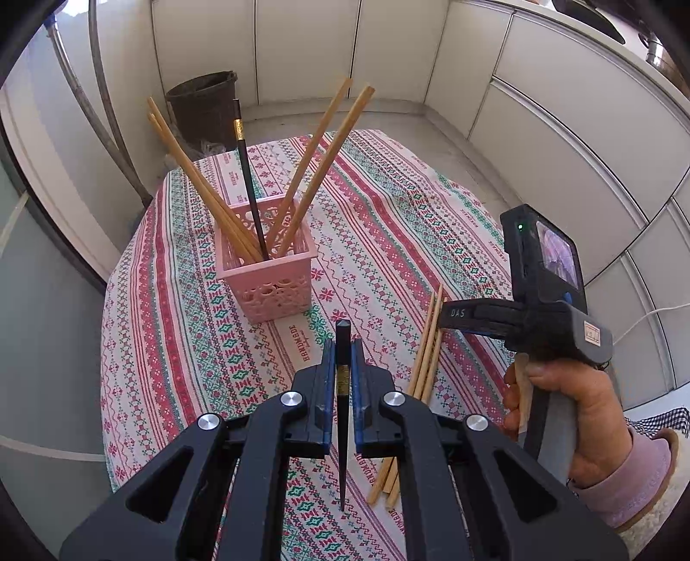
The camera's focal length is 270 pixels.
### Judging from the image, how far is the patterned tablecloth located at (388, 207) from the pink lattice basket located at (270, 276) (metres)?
0.230

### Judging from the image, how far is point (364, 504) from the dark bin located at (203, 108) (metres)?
0.987

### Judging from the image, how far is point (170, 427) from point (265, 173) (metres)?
0.370

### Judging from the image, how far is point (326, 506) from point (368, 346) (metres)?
0.169

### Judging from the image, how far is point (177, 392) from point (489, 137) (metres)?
1.132

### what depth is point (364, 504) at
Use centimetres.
18.0

